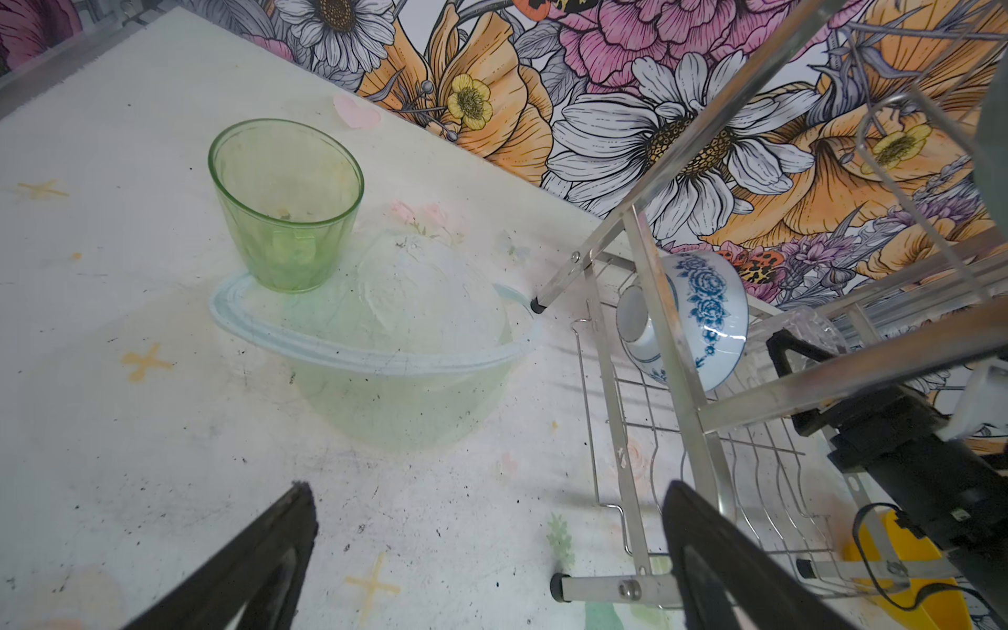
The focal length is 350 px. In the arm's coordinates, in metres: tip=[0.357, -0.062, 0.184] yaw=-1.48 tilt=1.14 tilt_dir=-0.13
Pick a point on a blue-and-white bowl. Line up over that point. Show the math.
Blue-and-white bowl: at (709, 290)
Where the gripper would land: (369, 547)
Offset right in the image ≈ 0.194 m
Offset up in the image ≈ 0.146 m
Image right, in the arm's axes = (cos(yaw), sin(yaw)) = (cos(-1.48), sin(-1.48)) = (0.091, -0.996)
Image up, in the arm's axes = (-sin(yaw), cos(yaw)) = (0.996, 0.091)
Move = offset right * image right + offset up * image up = 0.194 * (0.091, -0.996) + 0.146 * (0.996, 0.091) = (0.163, -0.180) m
New position = tip + move = (0.357, -0.062) + (0.163, -0.180) = (0.520, -0.242) m
Length of the move = sqrt(0.163^2 + (-0.180)^2) = 0.243 m
Already lined up (within 0.02 m)? 0.243 >= 0.02, so no
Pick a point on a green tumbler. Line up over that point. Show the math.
Green tumbler: at (268, 165)
Where the gripper would land: (369, 547)
Offset right in the image ≈ -0.117 m
Offset up in the image ≈ 0.201 m
Image right, in the arm's axes = (cos(yaw), sin(yaw)) = (cos(-1.48), sin(-1.48)) = (0.091, -0.996)
Image up, in the arm's axes = (-sin(yaw), cos(yaw)) = (0.996, 0.091)
Move = offset right * image right + offset up * image up = -0.117 * (0.091, -0.996) + 0.201 * (0.996, 0.091) = (0.190, 0.135) m
New position = tip + move = (0.357, -0.062) + (0.190, 0.135) = (0.547, 0.073) m
Length of the move = sqrt(0.190^2 + 0.135^2) = 0.233 m
Already lined up (within 0.02 m)? 0.233 >= 0.02, so no
